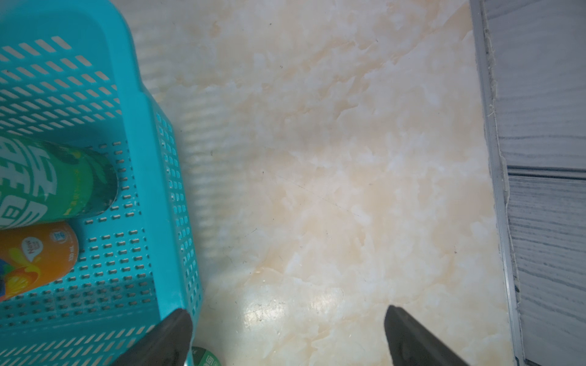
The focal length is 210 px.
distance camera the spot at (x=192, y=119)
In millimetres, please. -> Approximately 217 millimetres.
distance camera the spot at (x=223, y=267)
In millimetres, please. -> Approximately 223 millimetres.
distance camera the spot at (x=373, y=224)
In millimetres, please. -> Approximately 220 millimetres.
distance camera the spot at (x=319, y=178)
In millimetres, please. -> Approximately 219 millimetres.
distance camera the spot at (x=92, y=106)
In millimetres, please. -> Approximately 187 millimetres.
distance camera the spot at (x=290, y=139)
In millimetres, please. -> Approximately 217 millimetres.
